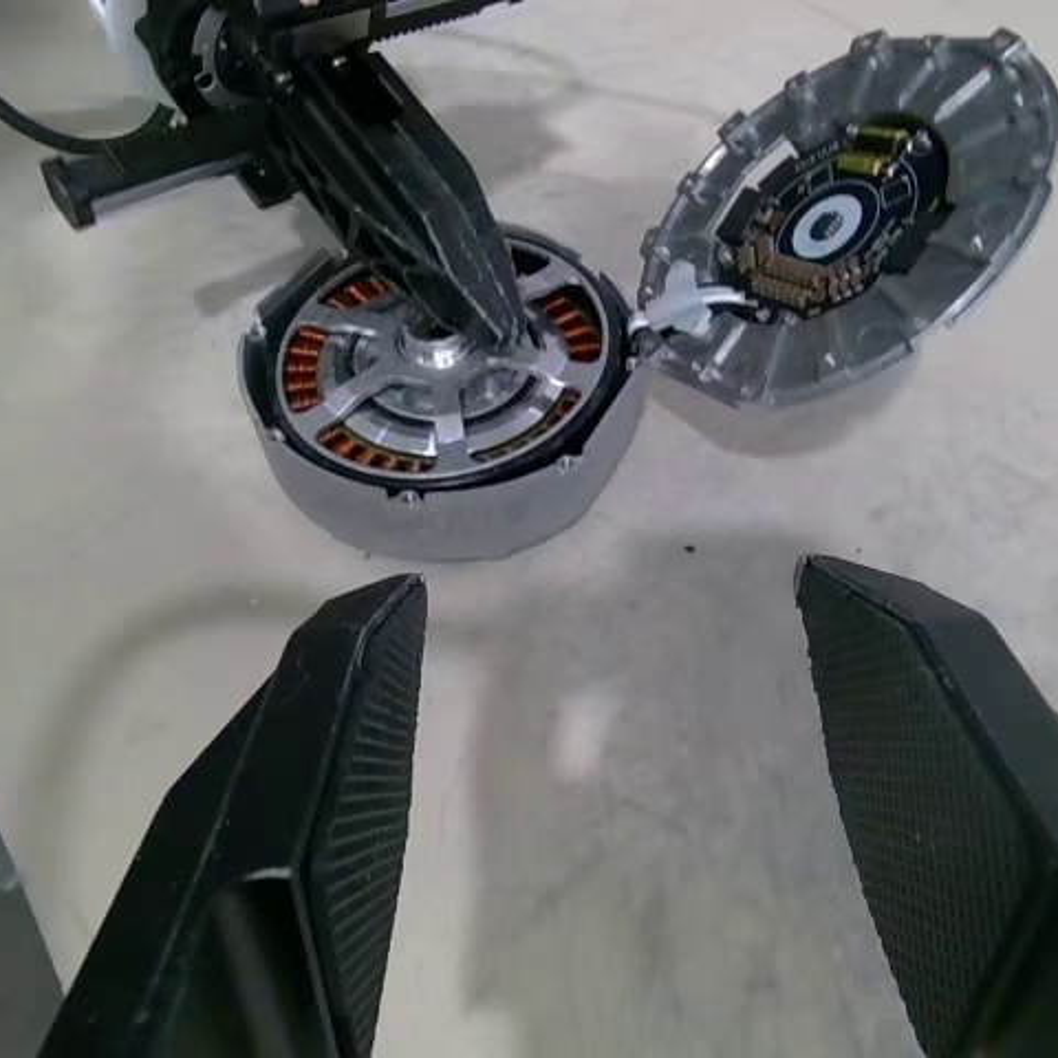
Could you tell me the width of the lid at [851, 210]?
Approximately 56 mm.

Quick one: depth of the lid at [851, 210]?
Approximately 175 mm.

